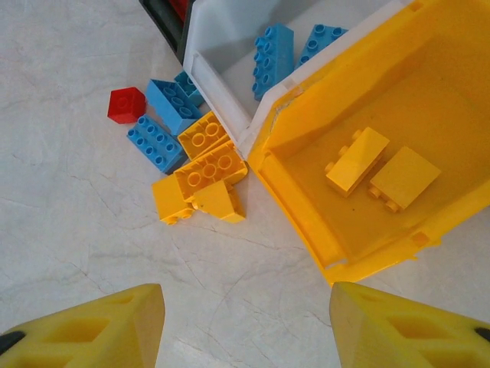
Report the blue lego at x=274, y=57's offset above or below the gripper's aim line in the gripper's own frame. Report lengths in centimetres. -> The gripper's vertical error to the blue lego at x=274, y=57, expressed in its own frame, is 5.7 centimetres up.
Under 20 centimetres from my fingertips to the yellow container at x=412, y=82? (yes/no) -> No.
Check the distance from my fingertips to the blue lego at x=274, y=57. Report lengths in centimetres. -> The fingertips are 22.5 centimetres from the blue lego at x=274, y=57.
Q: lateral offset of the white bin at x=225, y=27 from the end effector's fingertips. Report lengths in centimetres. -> Roughly 1.7 centimetres left.
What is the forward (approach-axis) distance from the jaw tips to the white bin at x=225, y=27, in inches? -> Still 9.2 inches.
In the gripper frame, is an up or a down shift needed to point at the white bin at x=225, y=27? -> In the gripper frame, pointing straight at the white bin at x=225, y=27 requires the gripper to move up.
